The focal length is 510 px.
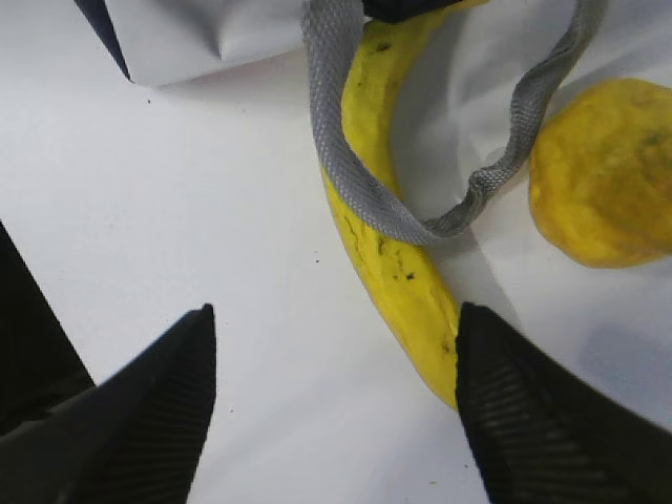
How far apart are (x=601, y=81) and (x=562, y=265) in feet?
0.306

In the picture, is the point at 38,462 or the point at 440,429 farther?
the point at 440,429

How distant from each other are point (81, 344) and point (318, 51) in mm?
218

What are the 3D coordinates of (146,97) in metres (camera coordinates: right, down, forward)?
(-0.102, -0.072, 0.275)

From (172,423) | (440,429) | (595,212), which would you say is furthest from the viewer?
(440,429)

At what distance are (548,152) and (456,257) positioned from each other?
0.073m

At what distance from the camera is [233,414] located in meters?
0.283

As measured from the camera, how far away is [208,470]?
0.287m

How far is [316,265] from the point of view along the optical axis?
0.899 ft

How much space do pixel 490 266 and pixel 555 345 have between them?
0.053 metres

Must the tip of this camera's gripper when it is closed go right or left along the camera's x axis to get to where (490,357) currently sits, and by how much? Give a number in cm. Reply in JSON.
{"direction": "right", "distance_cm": 3.0}

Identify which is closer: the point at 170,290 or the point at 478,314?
the point at 478,314

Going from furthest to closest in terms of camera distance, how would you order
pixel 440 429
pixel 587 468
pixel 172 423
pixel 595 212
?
1. pixel 440 429
2. pixel 595 212
3. pixel 172 423
4. pixel 587 468

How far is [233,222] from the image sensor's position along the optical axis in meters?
0.276

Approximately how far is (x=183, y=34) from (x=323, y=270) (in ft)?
0.433

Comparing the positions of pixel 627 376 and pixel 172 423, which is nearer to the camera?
pixel 172 423

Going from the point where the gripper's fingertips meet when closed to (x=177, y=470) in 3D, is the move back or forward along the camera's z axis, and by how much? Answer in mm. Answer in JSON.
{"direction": "back", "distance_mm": 26}

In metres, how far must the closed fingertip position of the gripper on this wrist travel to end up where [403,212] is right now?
0.104

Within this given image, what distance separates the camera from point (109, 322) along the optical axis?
285 mm

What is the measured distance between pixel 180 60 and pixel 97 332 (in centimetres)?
16.1

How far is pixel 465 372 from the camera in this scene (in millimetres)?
113

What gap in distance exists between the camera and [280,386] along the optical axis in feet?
0.919

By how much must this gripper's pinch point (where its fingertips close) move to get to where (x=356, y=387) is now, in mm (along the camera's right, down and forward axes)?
(11, 58, 156)

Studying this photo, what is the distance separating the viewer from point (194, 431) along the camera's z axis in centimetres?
10.4

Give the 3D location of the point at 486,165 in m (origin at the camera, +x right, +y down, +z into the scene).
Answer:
(0.076, -0.034, 0.263)

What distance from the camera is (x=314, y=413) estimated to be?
0.280m

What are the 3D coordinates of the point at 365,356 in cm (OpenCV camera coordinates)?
(1.5, 6.6, 27.5)
